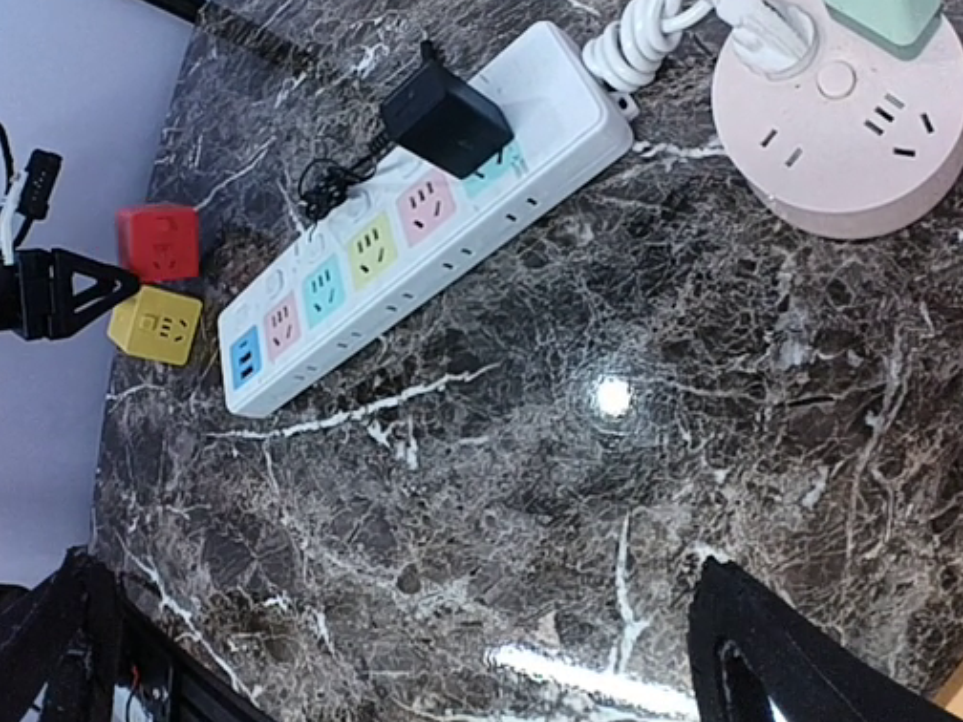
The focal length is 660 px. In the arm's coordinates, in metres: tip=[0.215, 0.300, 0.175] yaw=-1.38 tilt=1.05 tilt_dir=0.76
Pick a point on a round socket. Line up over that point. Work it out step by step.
Round socket: pixel (847, 125)
Where the gripper would land: (736, 541)
Error right in the picture ~ 0.072 m
Error up in the picture ~ 0.131 m
Picture right, in the arm's axes = (cos(yaw), sin(yaw)) = (cos(-1.38), sin(-1.38)) = (0.190, -0.982)
Picture up, in the arm's axes = (-sin(yaw), cos(yaw)) = (0.982, 0.190)
Move = error right * picture right + error up * picture up = 0.072 * (0.190, -0.982) + 0.131 * (0.982, 0.190) = (0.142, -0.046) m
Goal = tip + move = (0.215, 0.300) + (0.142, -0.046) = (0.357, 0.254) m
Length of the move = sqrt(0.142**2 + (-0.046)**2) = 0.149 m
Lined up before the move (within 0.02 m)? 0.149 >= 0.02, so no
